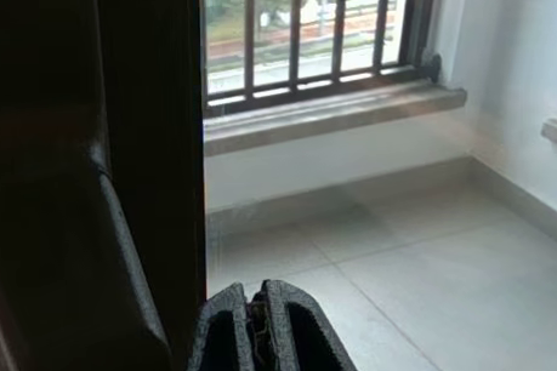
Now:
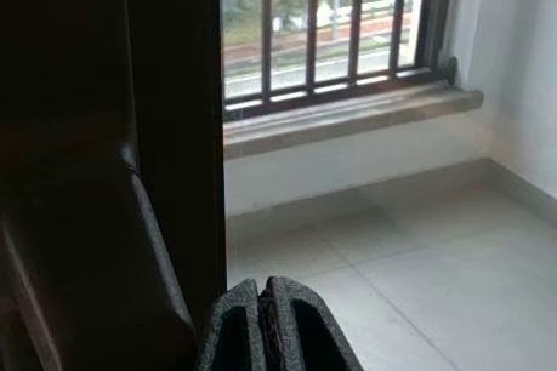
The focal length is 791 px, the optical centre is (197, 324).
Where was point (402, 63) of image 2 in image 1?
[386, 61]
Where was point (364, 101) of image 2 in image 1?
[348, 98]
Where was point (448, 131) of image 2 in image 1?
[431, 129]
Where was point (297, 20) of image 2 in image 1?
[284, 15]
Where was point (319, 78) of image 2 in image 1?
[303, 74]
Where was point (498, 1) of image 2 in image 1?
[482, 0]
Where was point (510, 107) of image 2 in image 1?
[493, 106]
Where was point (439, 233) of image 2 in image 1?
[422, 232]
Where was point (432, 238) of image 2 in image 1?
[414, 237]
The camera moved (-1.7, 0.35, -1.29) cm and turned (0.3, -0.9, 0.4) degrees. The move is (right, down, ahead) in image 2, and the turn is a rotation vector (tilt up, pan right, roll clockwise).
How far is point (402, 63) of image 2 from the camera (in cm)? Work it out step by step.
In image 1: (386, 61)
Lens distortion: small
Corrected for the turn = (386, 61) rotated by (-0.3, 0.9, -0.4) degrees = (397, 63)
Shift in x = 397 - 402 = -5 px, too small to triangulate
Depth ≈ 205.6 cm
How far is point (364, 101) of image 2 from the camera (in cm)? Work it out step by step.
In image 1: (348, 98)
Lens distortion: small
Corrected for the turn = (348, 98) rotated by (-0.3, 0.9, -0.4) degrees = (359, 101)
Shift in x = 359 - 364 = -5 px, too small to triangulate
Depth ≈ 201.8 cm
